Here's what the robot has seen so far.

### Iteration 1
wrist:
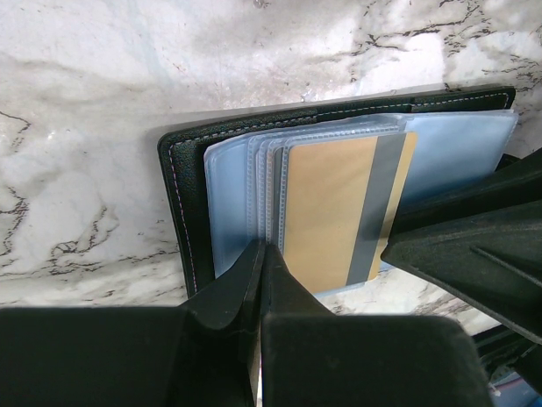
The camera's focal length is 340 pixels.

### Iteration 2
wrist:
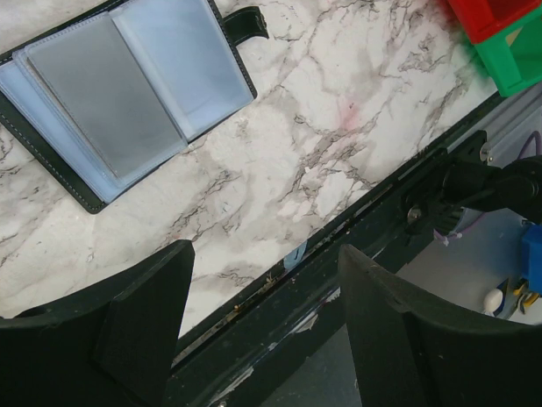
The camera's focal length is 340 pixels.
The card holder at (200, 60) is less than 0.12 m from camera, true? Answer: Nope.
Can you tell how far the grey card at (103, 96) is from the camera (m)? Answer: 0.219
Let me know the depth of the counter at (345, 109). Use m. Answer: 0.354
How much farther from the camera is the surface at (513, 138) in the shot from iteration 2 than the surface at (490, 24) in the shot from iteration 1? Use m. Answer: 0.450
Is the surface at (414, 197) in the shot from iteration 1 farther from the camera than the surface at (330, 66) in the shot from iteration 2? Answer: Nope.
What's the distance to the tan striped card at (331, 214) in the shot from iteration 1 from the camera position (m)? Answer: 0.146
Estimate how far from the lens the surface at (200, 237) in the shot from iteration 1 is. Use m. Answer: 0.136
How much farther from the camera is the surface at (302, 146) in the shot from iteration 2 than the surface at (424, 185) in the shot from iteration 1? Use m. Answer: 0.176
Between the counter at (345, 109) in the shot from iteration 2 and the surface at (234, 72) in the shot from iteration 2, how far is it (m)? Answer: 0.142
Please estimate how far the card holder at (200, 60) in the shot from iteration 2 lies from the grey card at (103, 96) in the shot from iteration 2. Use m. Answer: 0.070
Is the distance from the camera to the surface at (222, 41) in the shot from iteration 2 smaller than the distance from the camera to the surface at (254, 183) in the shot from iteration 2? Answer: Yep.
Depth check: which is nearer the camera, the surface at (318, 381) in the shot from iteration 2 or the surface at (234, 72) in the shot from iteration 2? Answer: surface at (234, 72) in the shot from iteration 2
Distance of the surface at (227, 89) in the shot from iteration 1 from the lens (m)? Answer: 0.115
